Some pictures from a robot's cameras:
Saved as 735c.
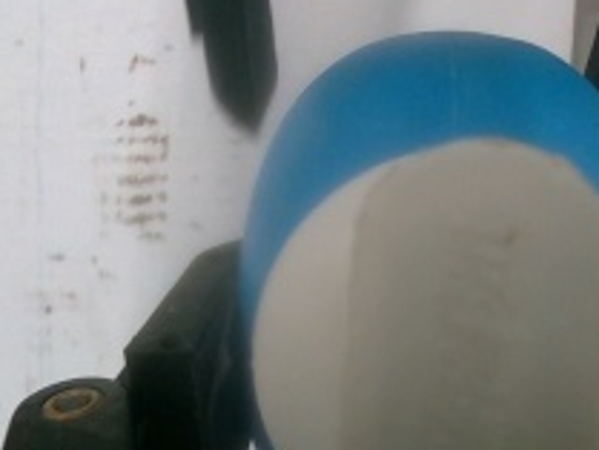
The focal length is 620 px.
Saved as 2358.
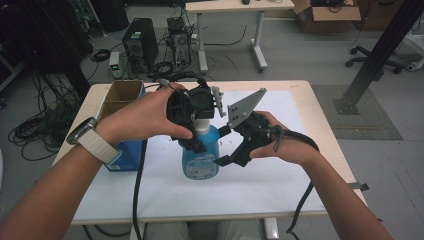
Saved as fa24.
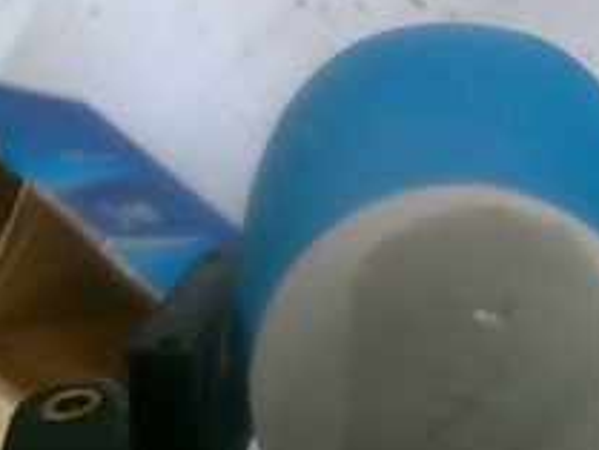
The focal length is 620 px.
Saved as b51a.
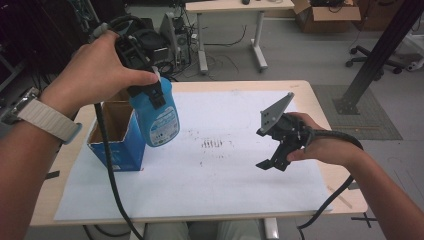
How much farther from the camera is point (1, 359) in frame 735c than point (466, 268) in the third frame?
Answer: 33.0 cm.
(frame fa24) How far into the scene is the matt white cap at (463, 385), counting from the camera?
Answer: About 6.2 cm.
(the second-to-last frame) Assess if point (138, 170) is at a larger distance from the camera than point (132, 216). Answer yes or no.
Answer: Yes.
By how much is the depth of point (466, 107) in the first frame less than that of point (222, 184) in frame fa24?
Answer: 38.6 cm.
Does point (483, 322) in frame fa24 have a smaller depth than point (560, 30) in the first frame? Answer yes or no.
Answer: Yes.
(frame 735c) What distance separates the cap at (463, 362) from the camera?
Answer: About 6.2 cm.
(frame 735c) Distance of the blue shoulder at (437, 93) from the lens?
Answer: About 7.6 cm.
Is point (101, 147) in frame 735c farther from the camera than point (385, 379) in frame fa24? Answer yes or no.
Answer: Yes.
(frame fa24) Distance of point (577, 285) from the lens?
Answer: About 6.0 cm.
